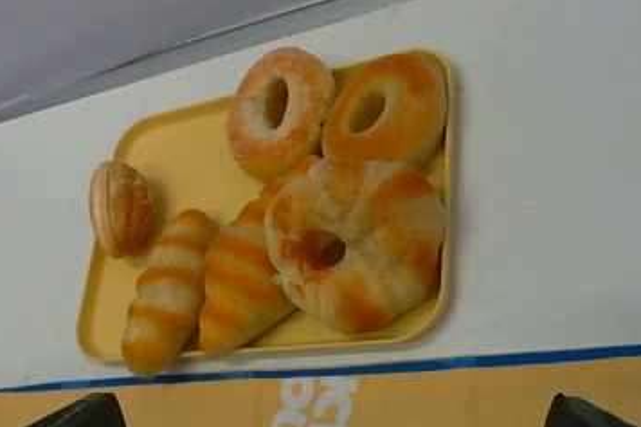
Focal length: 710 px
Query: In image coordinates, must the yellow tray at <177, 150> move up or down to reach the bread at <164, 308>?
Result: Down.
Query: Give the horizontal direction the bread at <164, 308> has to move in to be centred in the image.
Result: Right.
